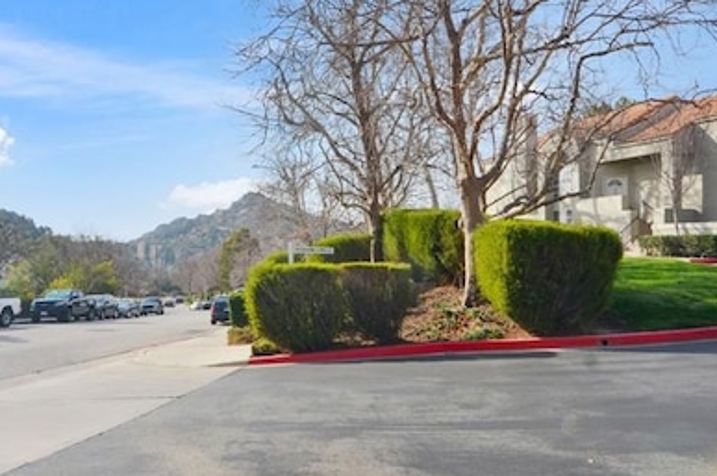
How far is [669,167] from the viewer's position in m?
33.2

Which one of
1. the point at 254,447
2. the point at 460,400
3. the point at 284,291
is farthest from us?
the point at 284,291

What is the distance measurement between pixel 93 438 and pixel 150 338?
15999 millimetres

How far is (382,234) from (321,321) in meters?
9.96

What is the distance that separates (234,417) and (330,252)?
1191 centimetres

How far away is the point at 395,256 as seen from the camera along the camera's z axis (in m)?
23.5

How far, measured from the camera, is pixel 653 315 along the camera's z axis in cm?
1528

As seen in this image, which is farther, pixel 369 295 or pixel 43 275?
pixel 43 275

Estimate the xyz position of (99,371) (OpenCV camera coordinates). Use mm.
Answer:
(-5150, 2650, 13542)

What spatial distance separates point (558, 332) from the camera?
45.8 ft

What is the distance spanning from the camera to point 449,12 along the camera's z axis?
1559 cm

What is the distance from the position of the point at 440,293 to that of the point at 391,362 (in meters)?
6.70

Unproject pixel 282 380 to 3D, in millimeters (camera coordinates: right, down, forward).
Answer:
(-1190, 2227, 10832)

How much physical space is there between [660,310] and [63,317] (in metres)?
30.3

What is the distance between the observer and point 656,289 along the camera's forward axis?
57.1ft

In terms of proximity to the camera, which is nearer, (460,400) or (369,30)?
(460,400)

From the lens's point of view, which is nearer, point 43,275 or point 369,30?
point 369,30

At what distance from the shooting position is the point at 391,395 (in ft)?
29.9

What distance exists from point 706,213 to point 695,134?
359 centimetres

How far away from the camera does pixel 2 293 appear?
40831 mm

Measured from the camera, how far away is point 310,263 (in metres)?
14.0

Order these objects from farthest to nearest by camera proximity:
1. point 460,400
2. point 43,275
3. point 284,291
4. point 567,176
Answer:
1. point 43,275
2. point 567,176
3. point 284,291
4. point 460,400

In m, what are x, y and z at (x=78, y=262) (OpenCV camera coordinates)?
(-26.07, 2.25, 63.65)
